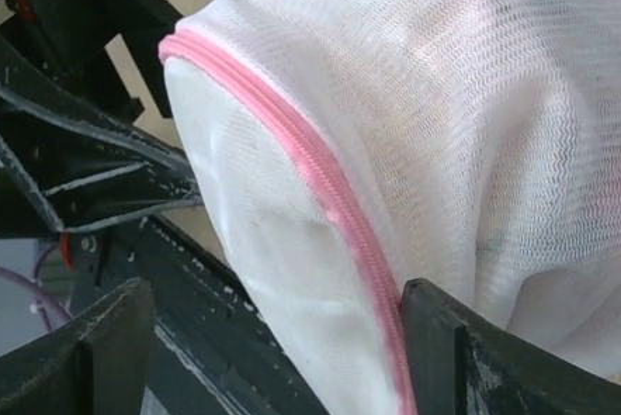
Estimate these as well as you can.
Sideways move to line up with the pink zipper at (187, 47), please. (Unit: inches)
1.0 in left.
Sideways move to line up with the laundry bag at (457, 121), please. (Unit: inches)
1.6 in right.
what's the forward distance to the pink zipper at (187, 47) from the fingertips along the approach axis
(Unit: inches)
Roughly 2.4 in ahead of the tips.
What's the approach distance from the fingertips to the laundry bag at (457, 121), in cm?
2.5 cm or so.
